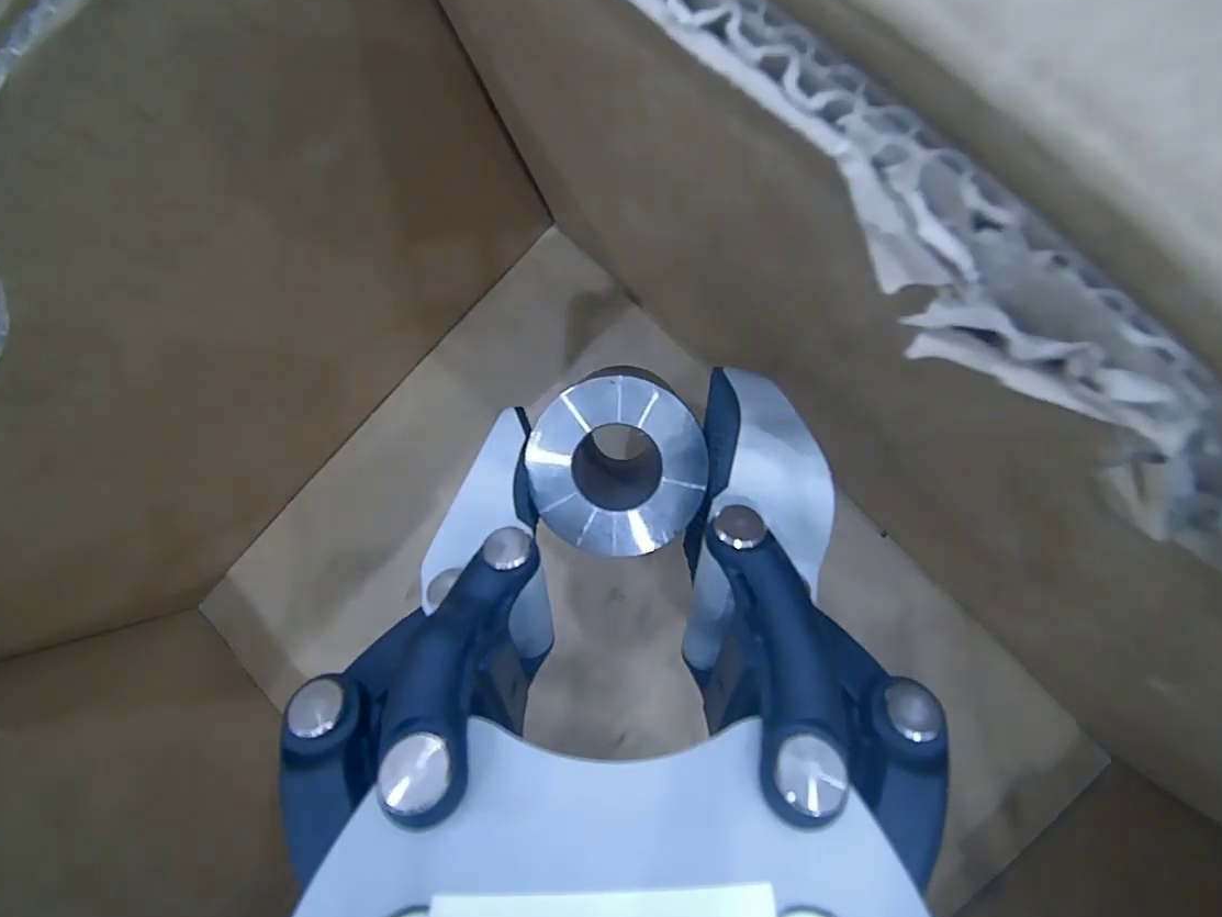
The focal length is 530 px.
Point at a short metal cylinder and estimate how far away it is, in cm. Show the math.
Location: (581, 516)
Edge pixels: (554, 399), (681, 533)
Size in the image = sqrt((681 - 554)^2 + (533 - 399)^2) = 185 px
Physical size: about 3.8 cm
Distance from the camera = focal length * physical size / size in the image = 530 * 3.8 / 185 = 10.9 cm
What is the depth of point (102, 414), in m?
0.123
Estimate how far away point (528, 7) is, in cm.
8.1
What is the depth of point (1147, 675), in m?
0.094
